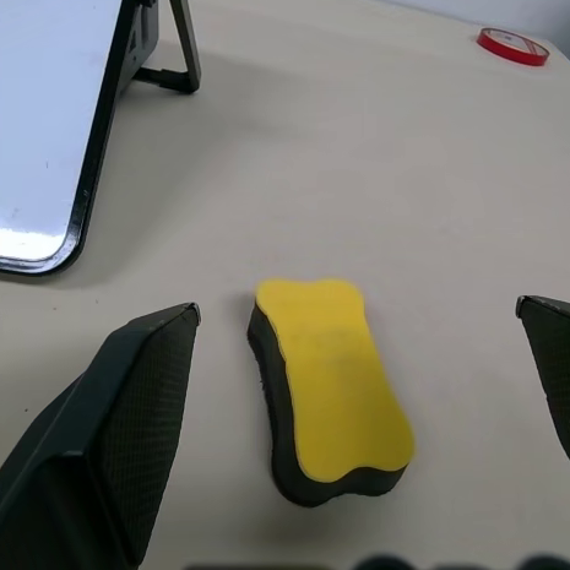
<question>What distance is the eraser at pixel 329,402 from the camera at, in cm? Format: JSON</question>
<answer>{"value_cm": 12.7}</answer>
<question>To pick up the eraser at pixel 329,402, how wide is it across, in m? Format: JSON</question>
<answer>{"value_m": 0.035}</answer>
